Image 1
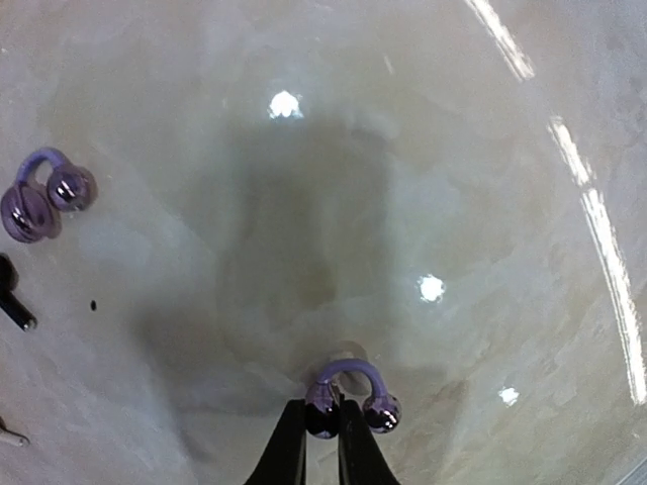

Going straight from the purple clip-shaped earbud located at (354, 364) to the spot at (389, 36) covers 4 inches.
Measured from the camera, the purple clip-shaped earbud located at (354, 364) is 4 inches away.
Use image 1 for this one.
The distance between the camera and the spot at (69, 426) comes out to 4 inches.
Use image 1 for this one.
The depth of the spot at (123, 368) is 4 inches.
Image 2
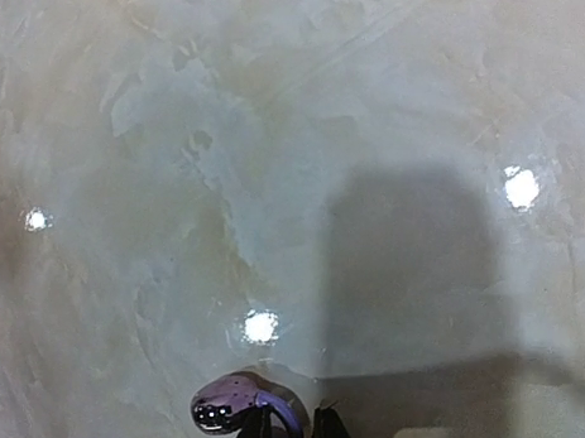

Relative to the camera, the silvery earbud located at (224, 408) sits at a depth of 4 inches.
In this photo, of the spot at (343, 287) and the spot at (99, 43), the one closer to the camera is the spot at (343, 287).
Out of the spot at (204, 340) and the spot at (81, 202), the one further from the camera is the spot at (81, 202).
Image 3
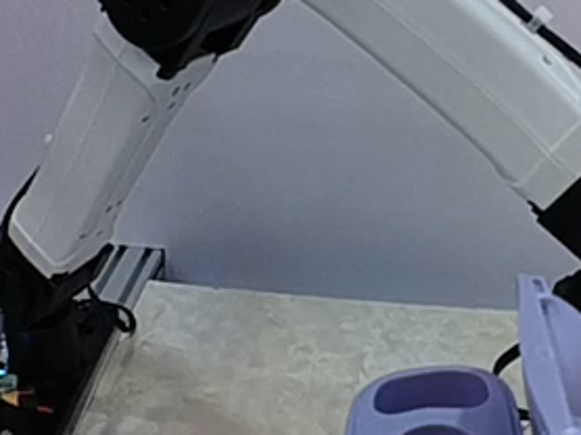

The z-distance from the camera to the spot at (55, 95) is 27 inches.
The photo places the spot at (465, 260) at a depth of 29 inches.
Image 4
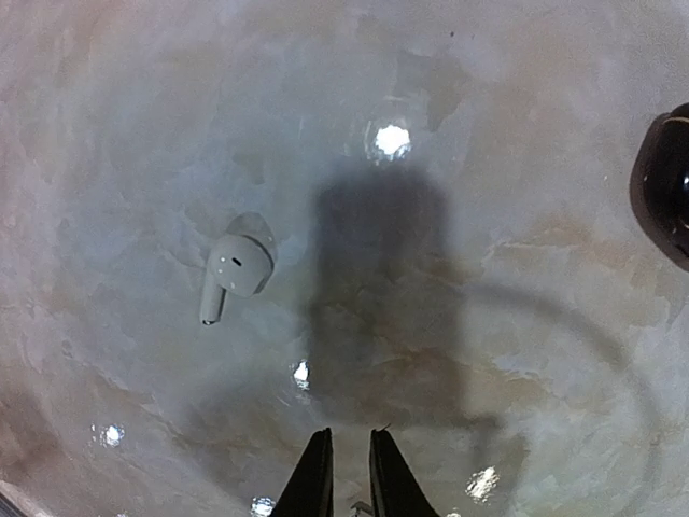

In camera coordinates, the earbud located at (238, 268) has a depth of 4 inches.
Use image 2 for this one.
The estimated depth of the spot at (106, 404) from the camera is 5 inches.
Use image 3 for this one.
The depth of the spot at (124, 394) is 22 inches.
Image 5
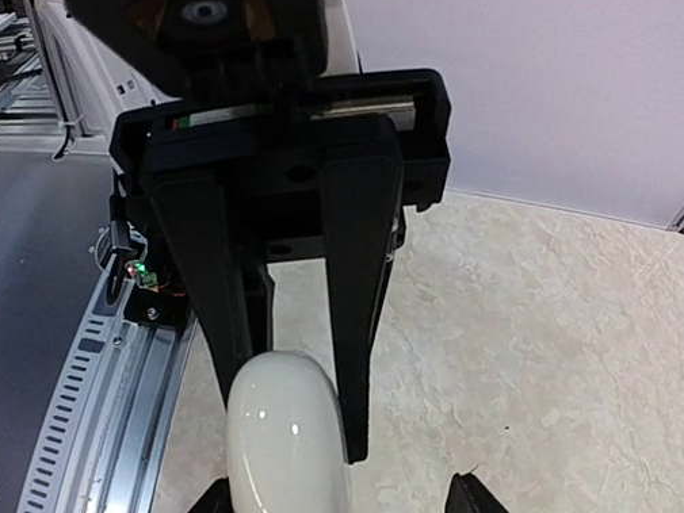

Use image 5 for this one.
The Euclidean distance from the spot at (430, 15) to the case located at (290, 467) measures 20 inches.
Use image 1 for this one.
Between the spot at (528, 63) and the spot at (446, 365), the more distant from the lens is the spot at (446, 365).
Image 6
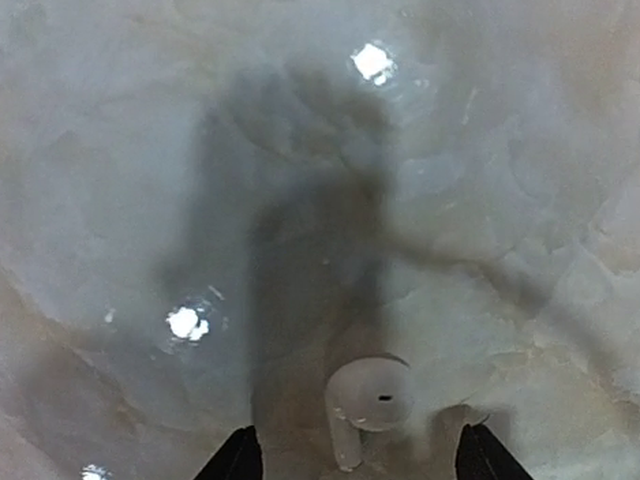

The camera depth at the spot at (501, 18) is 3 inches.
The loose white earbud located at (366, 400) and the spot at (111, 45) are 4 inches apart.
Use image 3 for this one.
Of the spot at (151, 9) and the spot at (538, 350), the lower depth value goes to the spot at (538, 350).
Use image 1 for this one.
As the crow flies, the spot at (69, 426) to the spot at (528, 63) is 9 inches.
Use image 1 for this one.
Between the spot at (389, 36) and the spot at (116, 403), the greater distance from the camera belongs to the spot at (116, 403).
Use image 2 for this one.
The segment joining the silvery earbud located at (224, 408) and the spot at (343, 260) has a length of 2 inches.
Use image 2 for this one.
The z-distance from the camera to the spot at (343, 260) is 4 inches.
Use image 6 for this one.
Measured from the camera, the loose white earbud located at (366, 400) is 4 inches away.
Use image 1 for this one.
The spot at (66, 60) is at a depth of 3 inches.
